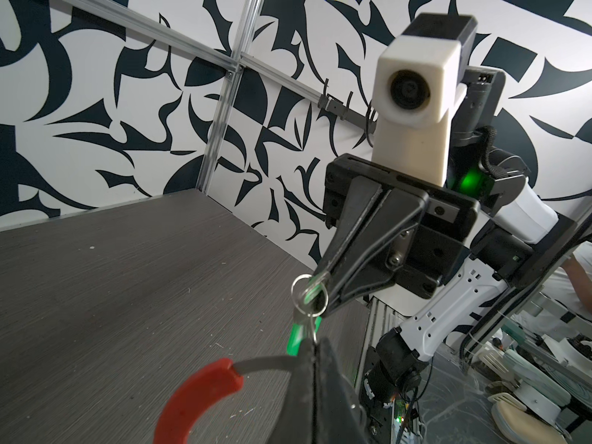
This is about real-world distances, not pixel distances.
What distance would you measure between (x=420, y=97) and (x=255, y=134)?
0.79m

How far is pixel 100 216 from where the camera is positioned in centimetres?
63.2

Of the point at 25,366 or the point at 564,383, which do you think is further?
the point at 564,383

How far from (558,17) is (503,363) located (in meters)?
0.82

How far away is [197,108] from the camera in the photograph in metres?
0.79

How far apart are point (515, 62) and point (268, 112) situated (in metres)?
0.66

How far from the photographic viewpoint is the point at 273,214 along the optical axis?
0.90 metres

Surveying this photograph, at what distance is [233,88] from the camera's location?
826 mm

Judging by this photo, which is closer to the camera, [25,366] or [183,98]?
[25,366]

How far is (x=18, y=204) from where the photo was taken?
536 millimetres

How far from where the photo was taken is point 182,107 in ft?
2.42

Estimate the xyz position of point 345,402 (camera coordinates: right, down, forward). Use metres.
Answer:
(0.014, 0.046, 0.068)

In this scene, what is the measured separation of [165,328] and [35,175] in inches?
15.60

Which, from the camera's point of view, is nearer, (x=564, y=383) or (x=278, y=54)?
(x=278, y=54)

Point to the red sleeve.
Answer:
(195, 396)

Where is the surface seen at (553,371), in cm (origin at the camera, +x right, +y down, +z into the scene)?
(104.2, 56.6, 95.0)

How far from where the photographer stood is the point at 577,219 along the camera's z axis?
1.802 ft

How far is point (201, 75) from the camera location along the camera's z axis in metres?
0.73
